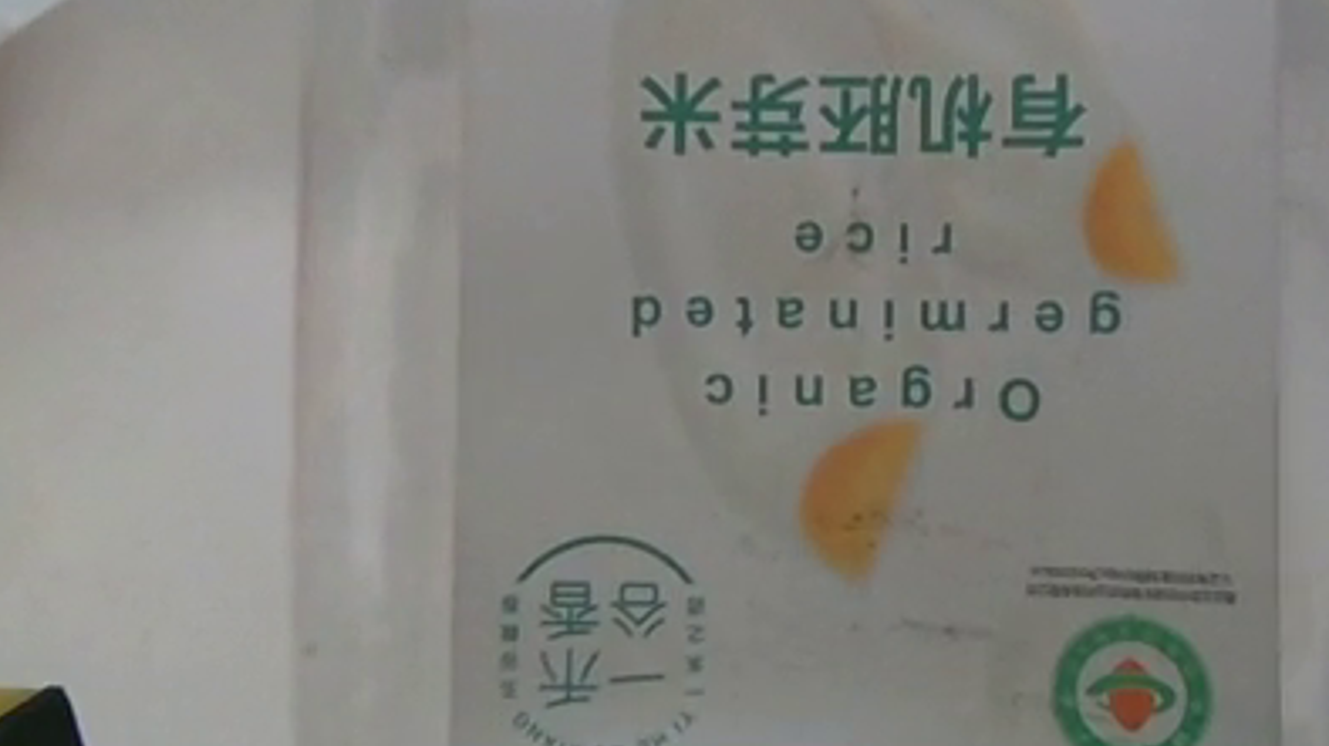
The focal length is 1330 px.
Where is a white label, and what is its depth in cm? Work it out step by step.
Position in the image: (865, 443)
Opposite edges: (463, 236), (1273, 236)
Apparent size = 1273 − 463 = 810 px
True size ≈ 9.3 cm
Distance from the camera = focal length × true size / apparent size = 1330 × 9.3 / 810 = 15.3 cm
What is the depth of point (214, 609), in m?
0.163
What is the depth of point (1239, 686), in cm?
14.4
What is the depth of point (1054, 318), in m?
0.149
